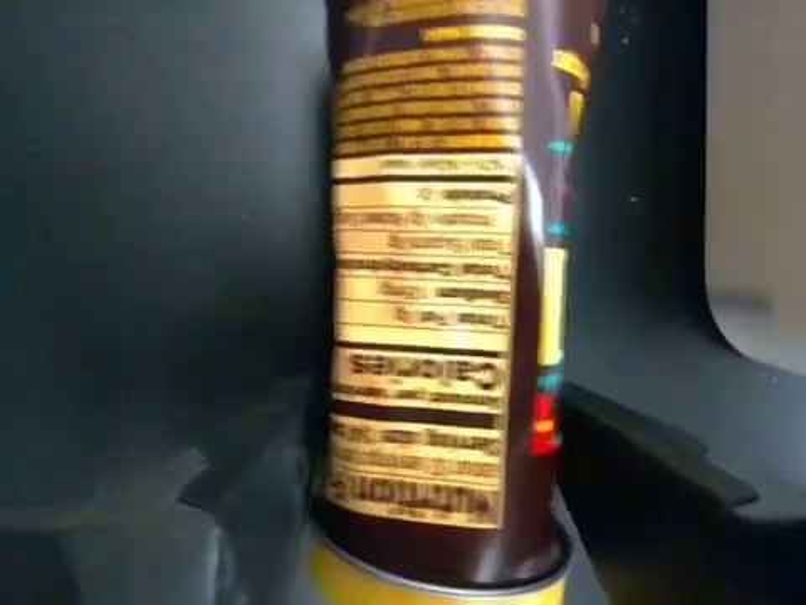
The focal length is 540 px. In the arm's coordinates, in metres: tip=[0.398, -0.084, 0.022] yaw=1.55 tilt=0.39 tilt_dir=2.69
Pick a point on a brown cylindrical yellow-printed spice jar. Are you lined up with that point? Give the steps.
Brown cylindrical yellow-printed spice jar: at (445, 320)
Where the gripper would land: (439, 396)
Offset right in the image ≈ -0.005 m
Offset up in the image ≈ 0.016 m
Image right, in the arm's axes = (cos(yaw), sin(yaw)) = (cos(1.55), sin(1.55)) = (0.021, 1.000)
Image up, in the arm's axes = (-sin(yaw), cos(yaw)) = (-1.000, 0.021)
Move = offset right * image right + offset up * image up = -0.005 * (0.021, 1.000) + 0.016 * (-1.000, 0.021) = (-0.016, -0.005) m
Target = tip + move = (0.398, -0.084) + (-0.016, -0.005) = (0.382, -0.089) m
Length of the move = sqrt((-0.016)^2 + (-0.005)^2) = 0.017 m
Lined up (within 0.02 m)? 0.017 < 0.02, so yes
